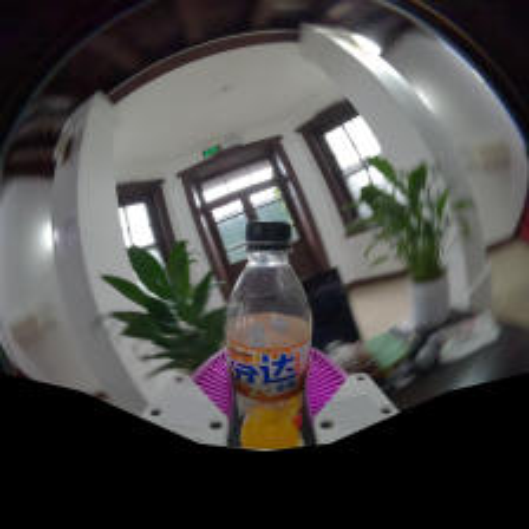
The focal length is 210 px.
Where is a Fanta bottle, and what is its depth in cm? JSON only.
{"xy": [268, 319], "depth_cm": 9.7}
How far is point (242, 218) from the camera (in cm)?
386.2
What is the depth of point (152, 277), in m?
0.432
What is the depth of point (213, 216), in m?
3.883
